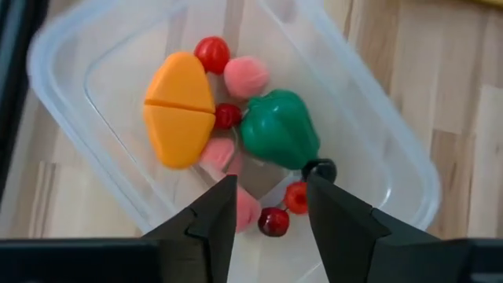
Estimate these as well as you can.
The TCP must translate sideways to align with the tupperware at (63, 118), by 15.0 centimeters left.
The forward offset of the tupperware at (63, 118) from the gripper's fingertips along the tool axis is 8.4 centimeters.
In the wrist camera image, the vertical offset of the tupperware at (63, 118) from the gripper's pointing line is 1.0 centimeters up.
